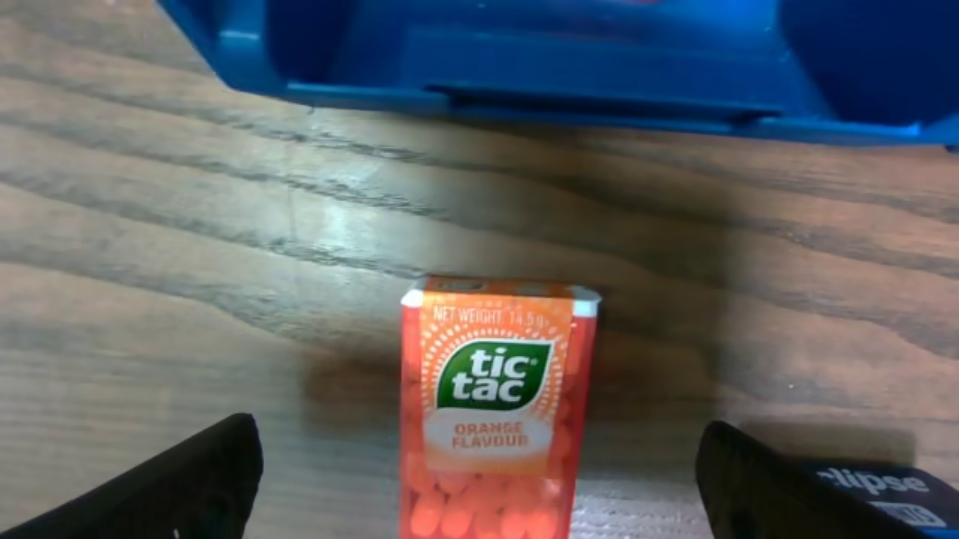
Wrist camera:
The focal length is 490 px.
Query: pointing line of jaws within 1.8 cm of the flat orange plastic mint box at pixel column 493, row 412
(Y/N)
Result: Y.
